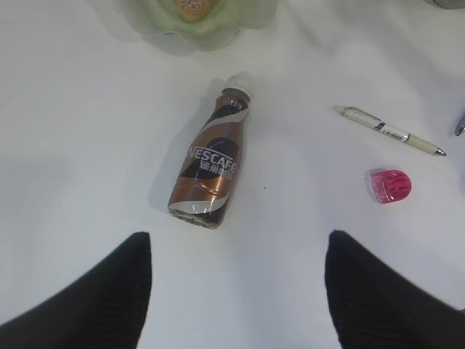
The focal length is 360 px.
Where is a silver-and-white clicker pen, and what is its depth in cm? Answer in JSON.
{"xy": [354, 114], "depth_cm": 43.7}
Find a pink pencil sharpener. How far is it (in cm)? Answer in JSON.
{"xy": [391, 185], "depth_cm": 41.8}
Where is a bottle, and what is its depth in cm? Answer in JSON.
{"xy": [207, 179], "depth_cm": 34.4}
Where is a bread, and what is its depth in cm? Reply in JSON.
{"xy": [191, 11], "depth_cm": 40.7}
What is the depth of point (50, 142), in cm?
38.9
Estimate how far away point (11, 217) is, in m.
0.369
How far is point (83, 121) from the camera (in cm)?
39.9
